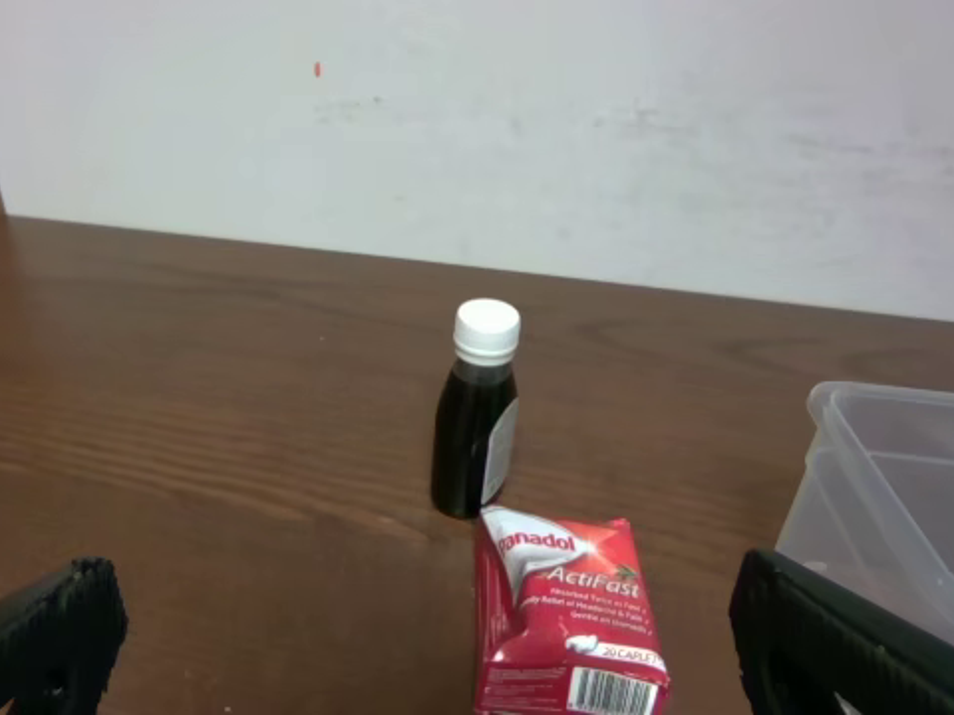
Q1. Which of the two, the packet or the bottle, is farther from the gripper's fingertips right now?
A1. The bottle.

Q2. Say right or left: where are the gripper jaws relative to the white cap at pixel (x=489, y=320) in the photo?
A2. Left.

Q3. Image-space vertical direction needed to move the white cap at pixel (x=489, y=320) onto the packet: up or down?
A3. Down.

